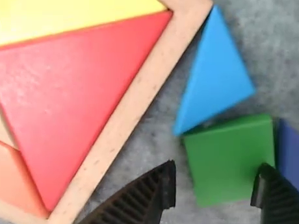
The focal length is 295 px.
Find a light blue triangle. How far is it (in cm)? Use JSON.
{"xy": [213, 76], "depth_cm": 10.5}
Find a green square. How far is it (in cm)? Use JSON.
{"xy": [228, 157], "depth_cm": 12.1}
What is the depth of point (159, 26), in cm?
10.0
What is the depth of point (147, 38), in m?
0.101
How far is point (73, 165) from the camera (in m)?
0.119
